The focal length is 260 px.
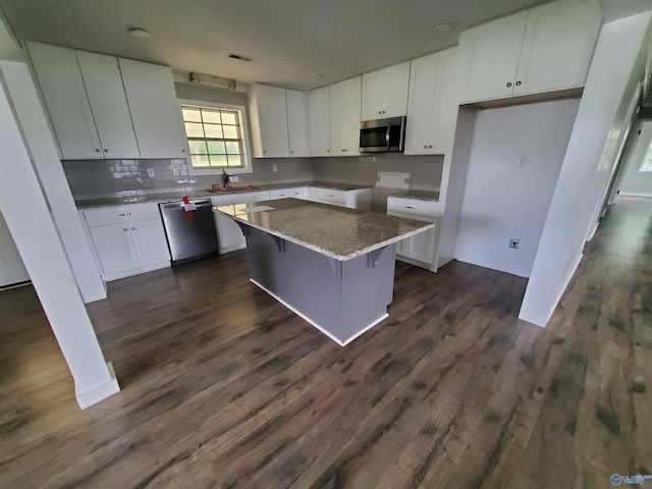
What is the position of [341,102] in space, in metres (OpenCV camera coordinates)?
(0.25, -2.21, 4.03)

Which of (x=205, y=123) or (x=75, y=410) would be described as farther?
(x=205, y=123)

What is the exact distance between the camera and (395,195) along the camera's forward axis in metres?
3.46

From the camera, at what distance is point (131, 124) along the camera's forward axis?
3133 millimetres

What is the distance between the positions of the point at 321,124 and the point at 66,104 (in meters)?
3.21

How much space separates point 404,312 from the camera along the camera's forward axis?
2.40 m

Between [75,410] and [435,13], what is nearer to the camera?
[75,410]

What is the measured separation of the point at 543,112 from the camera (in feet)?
8.53

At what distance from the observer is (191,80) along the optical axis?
3.58 metres

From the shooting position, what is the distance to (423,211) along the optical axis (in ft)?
10.4

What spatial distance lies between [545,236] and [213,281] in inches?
129

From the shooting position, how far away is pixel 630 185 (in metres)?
8.28

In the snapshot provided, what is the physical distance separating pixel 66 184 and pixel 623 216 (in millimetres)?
9606

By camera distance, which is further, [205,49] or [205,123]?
[205,123]

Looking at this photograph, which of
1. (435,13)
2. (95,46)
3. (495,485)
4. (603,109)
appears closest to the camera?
(495,485)

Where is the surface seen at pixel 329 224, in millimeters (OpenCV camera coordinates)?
(27, -150, 1953)

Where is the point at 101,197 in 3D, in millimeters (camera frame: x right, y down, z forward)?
(-2881, -608, 3328)

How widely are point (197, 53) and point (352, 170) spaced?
2.68m

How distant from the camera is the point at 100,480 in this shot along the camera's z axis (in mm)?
1189

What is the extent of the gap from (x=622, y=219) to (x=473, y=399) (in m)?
6.90

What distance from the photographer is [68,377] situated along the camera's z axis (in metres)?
1.76

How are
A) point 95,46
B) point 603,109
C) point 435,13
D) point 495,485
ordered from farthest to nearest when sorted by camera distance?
point 95,46, point 435,13, point 603,109, point 495,485

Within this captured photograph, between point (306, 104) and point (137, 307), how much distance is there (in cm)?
396
